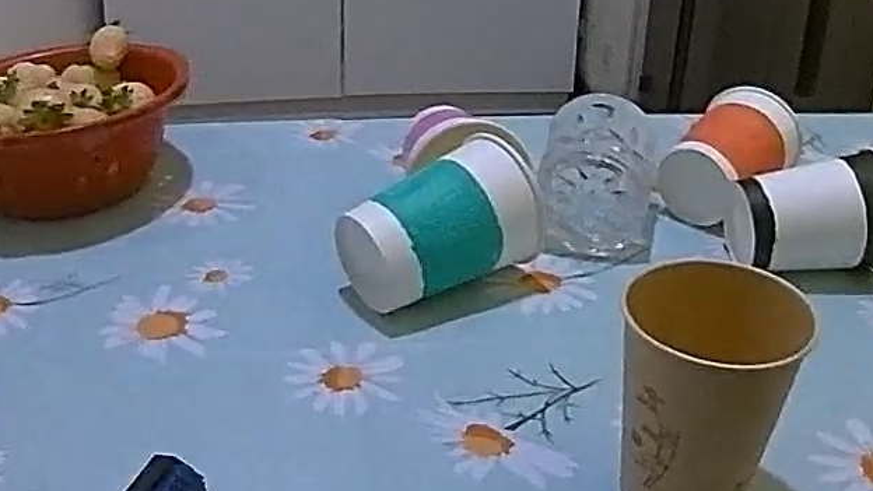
<question>In a per-half count of items, which half's total, right or left, does the paper cup located at (721, 414) add to? Answer in JSON.</question>
<answer>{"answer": "right"}</answer>
<question>If a depth image from this camera shows near things brighter, would the paper cup located at (721, 414) appear darker than the orange cup located at (744, 137)? Answer in JSON.</question>
<answer>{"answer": "no"}</answer>
<question>Suppose the teal-banded cup located at (456, 218) was accidentally set down in the orange cup located at (744, 137)'s spot. To return it, should it go right or left in this view? Answer in JSON.</question>
<answer>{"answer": "left"}</answer>
<question>If you crop this photo from the top edge downward, is the orange cup located at (744, 137) the last of the two to be cut away, compared with the paper cup located at (721, 414)? Answer in JSON.</question>
<answer>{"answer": "no"}</answer>
<question>If the paper cup located at (721, 414) got shoved toward the teal-banded cup located at (456, 218), would it move to the right from the camera's view? Answer in JSON.</question>
<answer>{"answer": "no"}</answer>
<question>A crop window starts centred on the image; to bring it closer to the orange cup located at (744, 137), should it slide left or right? Answer in JSON.</question>
<answer>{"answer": "right"}</answer>
